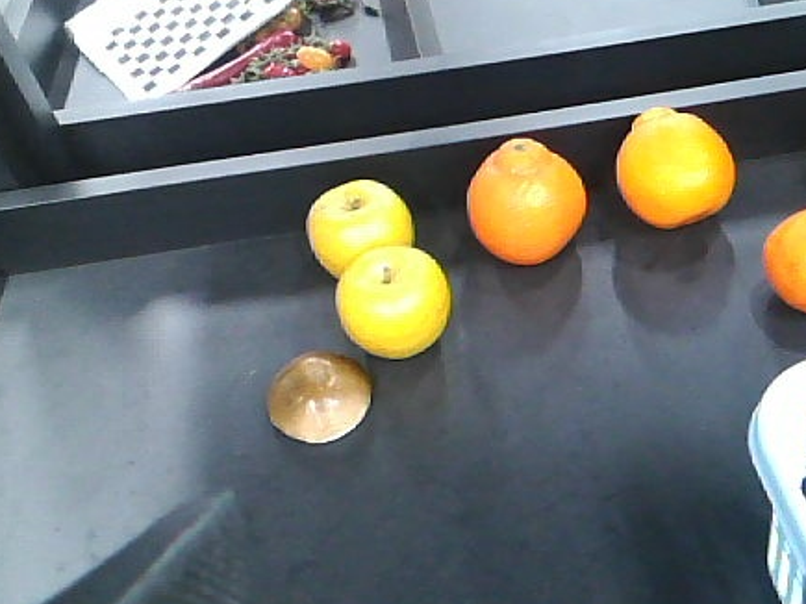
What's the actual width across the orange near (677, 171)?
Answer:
around 0.087 m
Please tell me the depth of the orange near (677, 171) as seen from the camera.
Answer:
around 0.688 m
